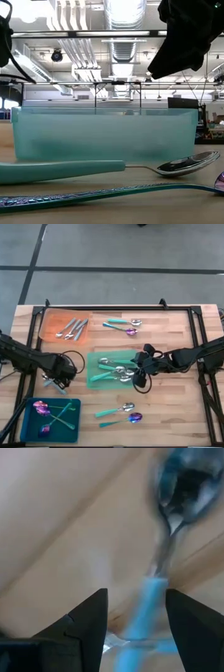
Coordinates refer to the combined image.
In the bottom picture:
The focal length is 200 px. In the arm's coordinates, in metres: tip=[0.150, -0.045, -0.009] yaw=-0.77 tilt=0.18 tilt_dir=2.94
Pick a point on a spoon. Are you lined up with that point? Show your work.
Spoon: at (192, 479)
Where the gripper would land: (138, 592)
Gap right in the picture ≈ 0.019 m
Gap up in the picture ≈ 0.059 m
Picture right, in the arm's axes = (cos(yaw), sin(yaw)) = (cos(-0.77), sin(-0.77)) = (0.718, -0.696)
Picture up, in the arm's axes = (-sin(yaw), cos(yaw)) = (0.696, 0.718)
Move = gap right × picture right + gap up × picture up = 0.019 × (0.718, -0.696) + 0.059 × (0.696, 0.718) = (0.055, 0.029) m
Goal = tip + move = (0.150, -0.045) + (0.055, 0.029) = (0.205, -0.016) m
Length of the move = √(0.055² + 0.029²) = 0.062 m
Lined up (within 0.02 m)? 0.062 ≥ 0.02, so no
